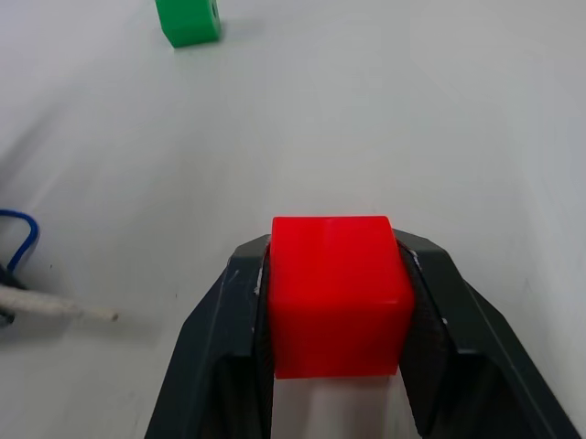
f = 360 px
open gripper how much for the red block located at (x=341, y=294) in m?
0.028 m.
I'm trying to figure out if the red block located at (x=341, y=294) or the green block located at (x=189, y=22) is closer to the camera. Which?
The red block.
